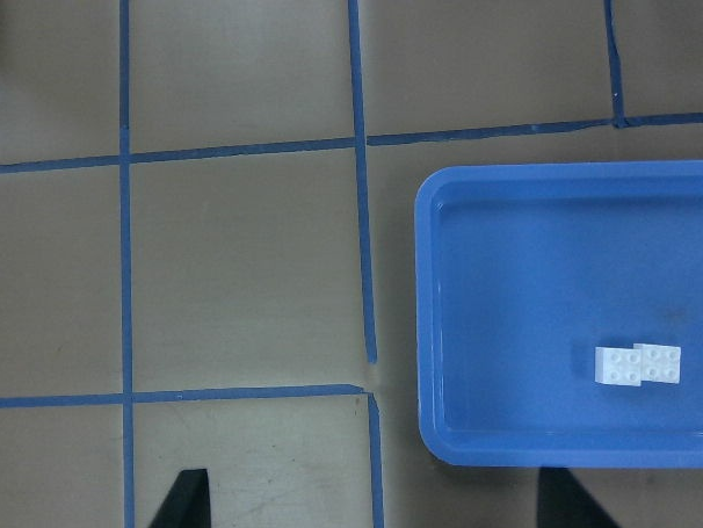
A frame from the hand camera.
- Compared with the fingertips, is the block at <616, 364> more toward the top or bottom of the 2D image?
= top
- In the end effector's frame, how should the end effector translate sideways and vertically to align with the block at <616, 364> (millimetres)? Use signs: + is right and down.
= 235, 50
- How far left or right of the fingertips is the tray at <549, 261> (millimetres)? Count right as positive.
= 189
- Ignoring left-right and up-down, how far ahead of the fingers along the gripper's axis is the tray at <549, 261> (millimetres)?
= 348
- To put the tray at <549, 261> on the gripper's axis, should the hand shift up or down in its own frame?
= up
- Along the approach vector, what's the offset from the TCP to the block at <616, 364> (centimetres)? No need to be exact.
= 31
